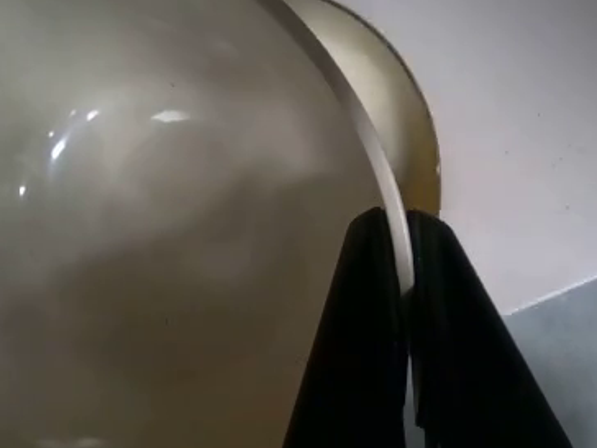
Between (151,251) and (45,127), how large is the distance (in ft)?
0.17

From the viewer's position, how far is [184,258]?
183mm

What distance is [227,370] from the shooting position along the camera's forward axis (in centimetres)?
17.4

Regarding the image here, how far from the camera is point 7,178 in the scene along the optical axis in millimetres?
181

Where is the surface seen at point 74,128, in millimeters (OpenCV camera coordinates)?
(-71, -30, 182)

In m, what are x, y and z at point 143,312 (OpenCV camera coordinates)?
(-0.051, 0.030, 0.185)

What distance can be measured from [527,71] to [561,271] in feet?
0.24

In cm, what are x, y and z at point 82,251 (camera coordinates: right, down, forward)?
(-7.1, 1.0, 18.6)

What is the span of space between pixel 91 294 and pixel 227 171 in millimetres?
63

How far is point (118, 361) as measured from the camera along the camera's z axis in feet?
0.60

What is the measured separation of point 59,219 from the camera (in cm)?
18.5

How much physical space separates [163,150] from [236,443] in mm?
94

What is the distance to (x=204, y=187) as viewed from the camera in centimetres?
17.8

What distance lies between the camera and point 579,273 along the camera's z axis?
0.570 ft

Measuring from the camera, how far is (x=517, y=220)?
18.0 centimetres

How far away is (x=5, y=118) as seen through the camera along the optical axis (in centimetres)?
17.6

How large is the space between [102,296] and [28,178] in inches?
1.75

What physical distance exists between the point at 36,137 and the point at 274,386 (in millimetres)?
110
